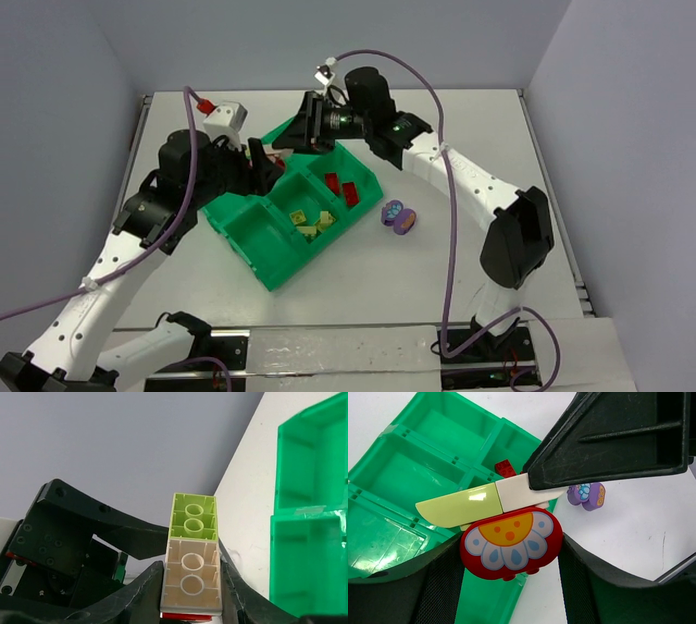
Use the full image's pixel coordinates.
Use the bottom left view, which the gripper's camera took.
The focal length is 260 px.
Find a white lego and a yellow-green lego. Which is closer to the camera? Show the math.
White lego: at (191, 579), depth: about 14.3 cm
Yellow-green lego: at (195, 516), depth: about 17.7 cm
Depths: 14.3 < 17.7
Closer to the camera: white lego
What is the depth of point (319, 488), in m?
0.416
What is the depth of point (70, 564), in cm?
19.5
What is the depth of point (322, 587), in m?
0.399
